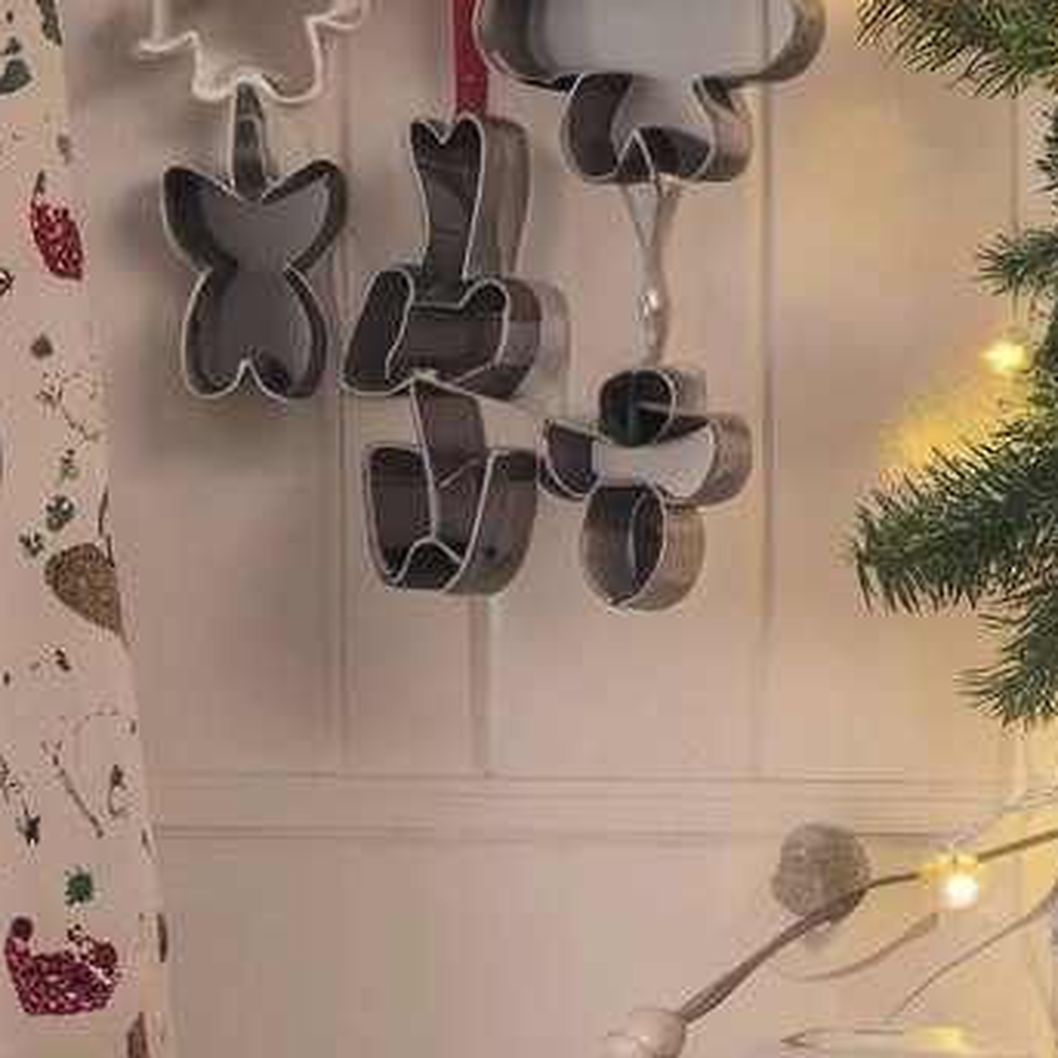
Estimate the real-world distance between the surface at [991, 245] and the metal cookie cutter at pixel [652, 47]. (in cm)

approx. 15.0 cm

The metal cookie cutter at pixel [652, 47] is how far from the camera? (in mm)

approx. 1772 mm

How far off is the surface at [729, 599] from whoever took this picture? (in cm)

approx. 184.3 cm

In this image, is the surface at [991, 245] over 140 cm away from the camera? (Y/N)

Y

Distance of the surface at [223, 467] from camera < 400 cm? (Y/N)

Y

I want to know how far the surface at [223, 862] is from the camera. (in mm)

approx. 1854 mm

